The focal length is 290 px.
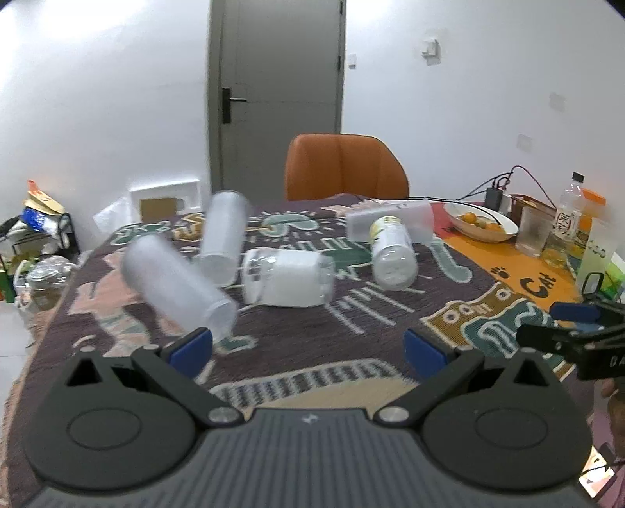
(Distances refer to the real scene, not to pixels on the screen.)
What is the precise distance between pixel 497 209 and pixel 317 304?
655 millimetres

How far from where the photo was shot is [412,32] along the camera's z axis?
1.011 m

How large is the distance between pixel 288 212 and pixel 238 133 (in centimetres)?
127.1

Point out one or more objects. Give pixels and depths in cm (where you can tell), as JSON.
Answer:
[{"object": "clear jar", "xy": [287, 283]}, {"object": "yellow-capped bottle", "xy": [391, 252], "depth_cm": 37.4}, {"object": "orange chair", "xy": [346, 168], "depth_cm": 99.1}]

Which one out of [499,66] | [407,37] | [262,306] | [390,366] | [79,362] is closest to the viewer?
[79,362]

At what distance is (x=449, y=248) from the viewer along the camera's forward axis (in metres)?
0.463

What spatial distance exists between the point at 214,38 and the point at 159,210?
1.123 meters

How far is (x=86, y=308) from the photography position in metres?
0.306

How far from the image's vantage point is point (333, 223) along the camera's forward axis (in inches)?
22.83

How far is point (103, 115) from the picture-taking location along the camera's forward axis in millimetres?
1238

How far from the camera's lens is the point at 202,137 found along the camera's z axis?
1.565 m

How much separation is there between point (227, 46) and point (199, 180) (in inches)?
34.33

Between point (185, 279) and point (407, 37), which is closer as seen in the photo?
point (185, 279)

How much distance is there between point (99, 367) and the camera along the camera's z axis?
2.67 inches

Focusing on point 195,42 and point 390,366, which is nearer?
point 390,366

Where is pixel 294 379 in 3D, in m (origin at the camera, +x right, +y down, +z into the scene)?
(-0.014, 0.111, 0.259)

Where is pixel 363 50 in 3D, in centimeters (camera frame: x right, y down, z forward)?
(32.7, -127.6, 139.4)

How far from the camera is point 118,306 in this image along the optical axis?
1.048ft
